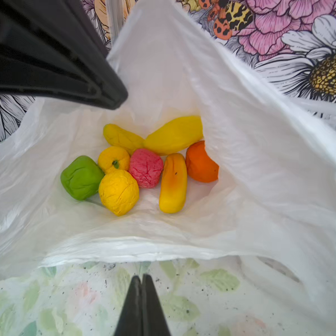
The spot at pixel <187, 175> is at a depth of 400 mm.
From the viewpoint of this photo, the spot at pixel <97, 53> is 75 mm away.
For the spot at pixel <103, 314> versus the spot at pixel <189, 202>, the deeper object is the spot at pixel <189, 202>.
